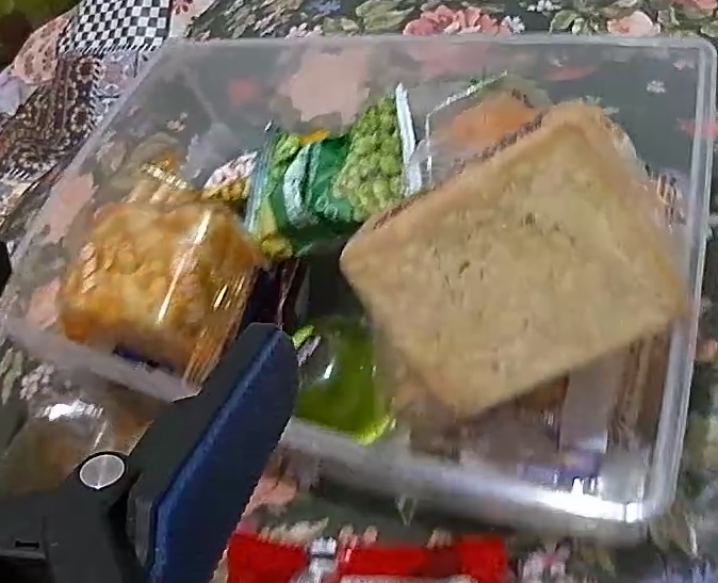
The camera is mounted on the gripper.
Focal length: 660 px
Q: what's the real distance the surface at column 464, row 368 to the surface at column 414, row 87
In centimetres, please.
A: 13.3 cm.
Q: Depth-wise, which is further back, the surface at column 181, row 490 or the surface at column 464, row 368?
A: The surface at column 464, row 368.
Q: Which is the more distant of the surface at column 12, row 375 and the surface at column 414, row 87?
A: The surface at column 12, row 375.
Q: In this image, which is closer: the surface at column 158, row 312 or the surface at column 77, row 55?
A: The surface at column 158, row 312.
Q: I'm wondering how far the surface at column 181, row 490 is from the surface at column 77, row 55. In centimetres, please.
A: 97.3 cm.
